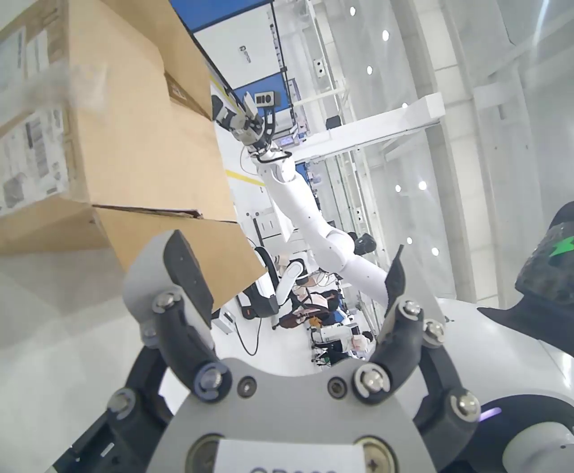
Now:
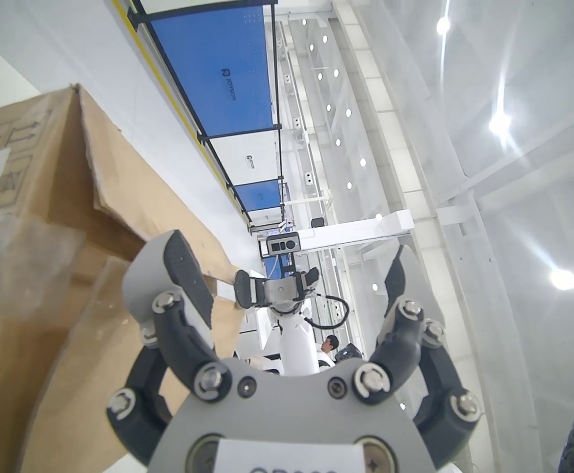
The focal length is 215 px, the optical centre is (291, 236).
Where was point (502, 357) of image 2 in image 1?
[523, 246]
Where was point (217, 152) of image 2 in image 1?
[205, 49]
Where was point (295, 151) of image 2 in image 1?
[300, 32]
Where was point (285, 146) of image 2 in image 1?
[286, 28]
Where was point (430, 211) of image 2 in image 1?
[465, 92]
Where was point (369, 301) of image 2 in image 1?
[392, 203]
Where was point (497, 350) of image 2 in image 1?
[518, 239]
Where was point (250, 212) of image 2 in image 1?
hidden
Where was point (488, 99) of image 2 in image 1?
out of view
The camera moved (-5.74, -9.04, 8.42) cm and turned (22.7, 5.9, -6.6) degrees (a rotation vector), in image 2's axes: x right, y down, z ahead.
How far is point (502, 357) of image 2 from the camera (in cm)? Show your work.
Match in image 1: (523, 246)
Lens distortion: too large to triangulate
Estimated depth ≈ 357.0 cm
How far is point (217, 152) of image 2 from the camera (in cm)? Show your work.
Match in image 1: (205, 49)
Lens distortion: too large to triangulate
Estimated depth ≈ 339.0 cm
